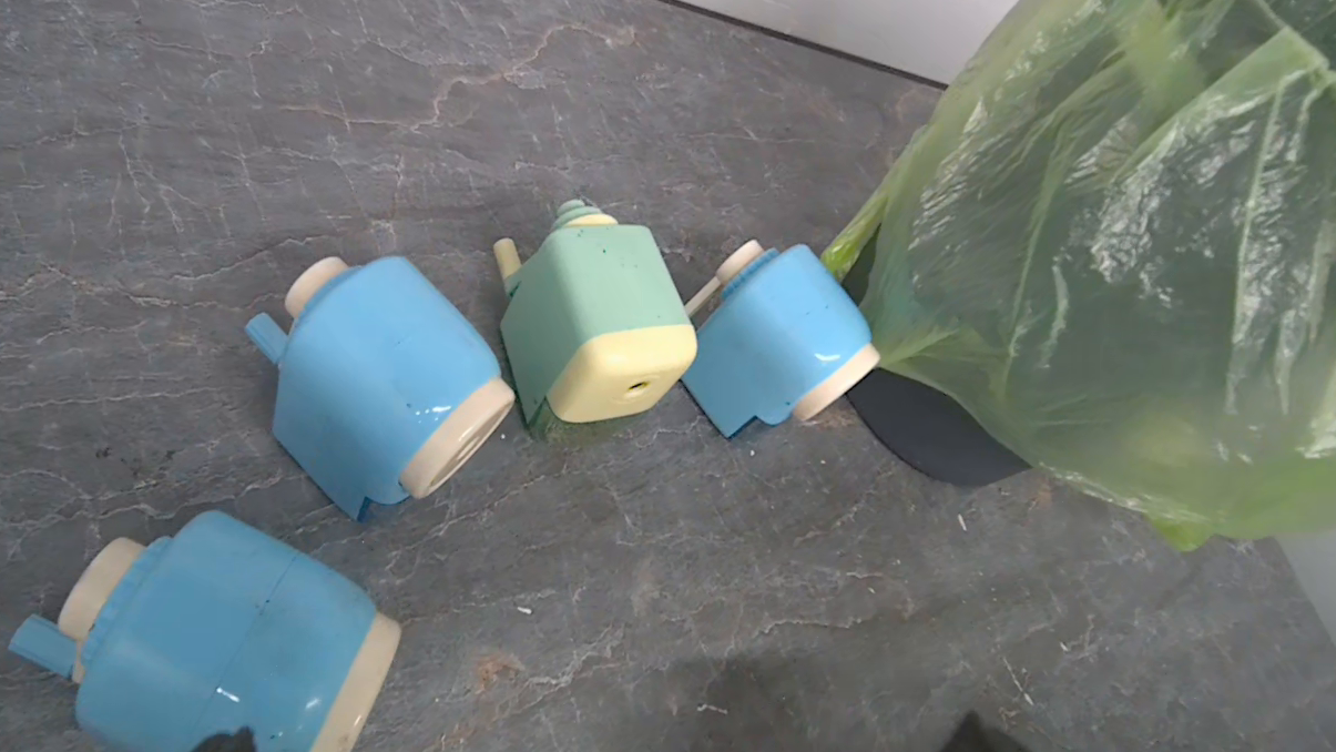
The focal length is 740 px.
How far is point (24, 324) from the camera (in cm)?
27.7
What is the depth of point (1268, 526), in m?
0.301
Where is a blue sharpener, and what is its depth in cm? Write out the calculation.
Position in the image: (223, 649)
Endpoints: (105, 599), (362, 727)
Span in the image = √((362 - 105)² + (727 - 599)²) = 287 px
True span ≈ 7.0 cm
Depth = focal length · true span / span in the image = 740 · 7.0 / 287 = 18.0 cm
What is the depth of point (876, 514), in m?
0.409
